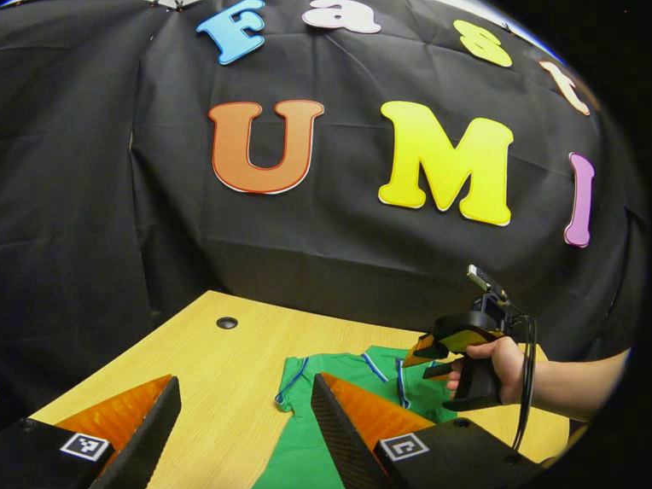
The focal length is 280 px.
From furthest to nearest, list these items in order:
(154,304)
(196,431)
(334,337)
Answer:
(154,304) → (334,337) → (196,431)

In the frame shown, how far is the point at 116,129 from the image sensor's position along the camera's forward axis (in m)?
0.321

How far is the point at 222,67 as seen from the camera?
344mm

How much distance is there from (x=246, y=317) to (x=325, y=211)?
19.9 cm

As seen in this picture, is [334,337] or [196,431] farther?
[334,337]

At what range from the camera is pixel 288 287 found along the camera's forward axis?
41.4 cm

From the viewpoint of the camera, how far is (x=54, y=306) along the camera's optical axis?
244 millimetres

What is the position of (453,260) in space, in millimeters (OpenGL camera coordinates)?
(186, -21, -364)

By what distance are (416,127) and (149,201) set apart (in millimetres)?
451

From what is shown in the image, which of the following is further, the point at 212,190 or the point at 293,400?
the point at 212,190

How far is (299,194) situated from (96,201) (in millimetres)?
323

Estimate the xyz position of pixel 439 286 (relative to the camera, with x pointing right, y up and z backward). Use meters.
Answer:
(0.171, -0.064, -0.377)

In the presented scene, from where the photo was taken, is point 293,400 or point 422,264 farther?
point 422,264

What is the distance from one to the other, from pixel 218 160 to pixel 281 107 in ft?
0.441

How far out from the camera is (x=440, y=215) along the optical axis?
34.9cm

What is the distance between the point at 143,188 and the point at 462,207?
1.672ft

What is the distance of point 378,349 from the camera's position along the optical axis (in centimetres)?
32.0

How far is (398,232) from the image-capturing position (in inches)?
14.40

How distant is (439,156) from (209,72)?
0.387 m

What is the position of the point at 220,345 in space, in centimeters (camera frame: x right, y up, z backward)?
(-11.8, -13.3, -27.7)

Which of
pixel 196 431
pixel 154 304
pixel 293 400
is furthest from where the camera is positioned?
pixel 154 304

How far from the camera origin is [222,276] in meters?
0.423

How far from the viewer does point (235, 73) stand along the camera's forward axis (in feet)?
1.140
